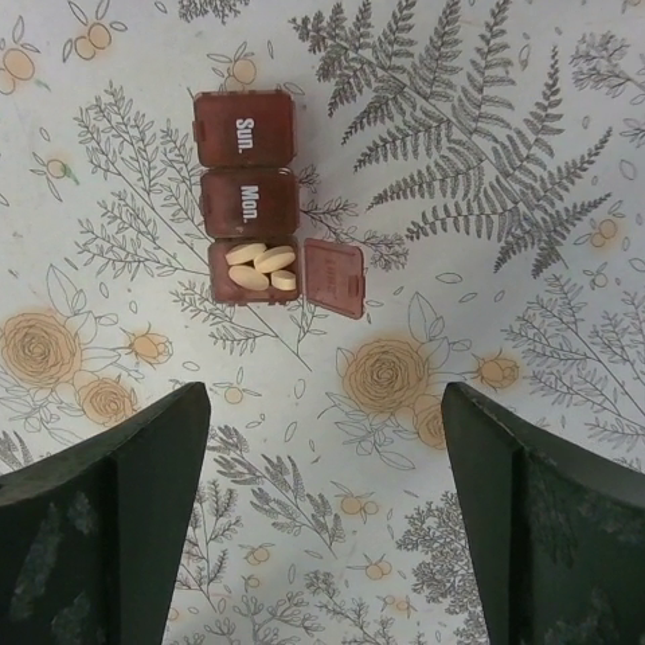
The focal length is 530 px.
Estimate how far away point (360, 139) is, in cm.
23.0
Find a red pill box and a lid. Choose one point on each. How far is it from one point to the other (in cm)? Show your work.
Red pill box: pixel (243, 128), depth: about 20.6 cm
Lid: pixel (332, 265), depth: about 20.5 cm
Gap across the image: about 6.4 cm
Depth gap = 20.6 - 20.5 = 0.1 cm
Distance = sqrt(gap across the image^2 + depth gap^2) = sqrt(6.4^2 + 0.1^2) = 6.4 cm
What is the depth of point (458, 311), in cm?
25.5
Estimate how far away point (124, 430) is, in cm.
10.5
